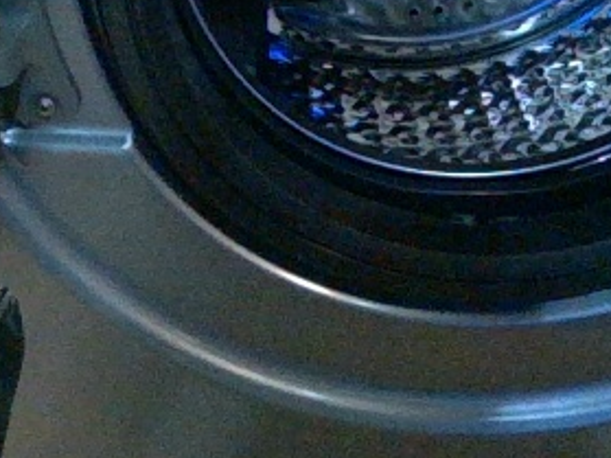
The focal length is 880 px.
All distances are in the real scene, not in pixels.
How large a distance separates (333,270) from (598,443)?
7.09 inches

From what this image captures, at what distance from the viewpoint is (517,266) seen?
1.432 feet

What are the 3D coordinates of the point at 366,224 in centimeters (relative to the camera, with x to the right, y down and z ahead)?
(3.0, -0.3, 43.6)

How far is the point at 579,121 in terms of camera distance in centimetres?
72.1

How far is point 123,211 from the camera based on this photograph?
15.29 inches

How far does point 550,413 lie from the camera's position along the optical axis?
46.3 cm

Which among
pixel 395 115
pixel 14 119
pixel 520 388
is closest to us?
pixel 14 119

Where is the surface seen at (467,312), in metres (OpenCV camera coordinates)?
(0.080, 0.040, 0.438)

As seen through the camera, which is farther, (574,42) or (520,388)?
(574,42)

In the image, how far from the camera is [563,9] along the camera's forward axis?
801 mm

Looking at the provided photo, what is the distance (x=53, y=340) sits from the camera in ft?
1.407

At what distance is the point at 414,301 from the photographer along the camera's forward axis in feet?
1.425

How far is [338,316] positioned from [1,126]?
181mm

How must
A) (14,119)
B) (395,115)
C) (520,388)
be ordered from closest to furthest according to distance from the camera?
(14,119), (520,388), (395,115)

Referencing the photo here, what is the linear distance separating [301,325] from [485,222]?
11.0 cm

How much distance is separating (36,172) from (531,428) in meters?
0.281

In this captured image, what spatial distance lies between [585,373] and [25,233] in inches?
11.29

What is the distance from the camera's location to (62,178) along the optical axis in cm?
37.5

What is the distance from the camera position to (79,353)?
43.4 centimetres

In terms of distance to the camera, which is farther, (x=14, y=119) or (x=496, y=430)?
(x=496, y=430)

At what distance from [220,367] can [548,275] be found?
168 millimetres

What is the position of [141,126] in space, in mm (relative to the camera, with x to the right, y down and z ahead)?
(-70, -44, 369)

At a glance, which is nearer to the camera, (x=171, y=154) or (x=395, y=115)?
(x=171, y=154)
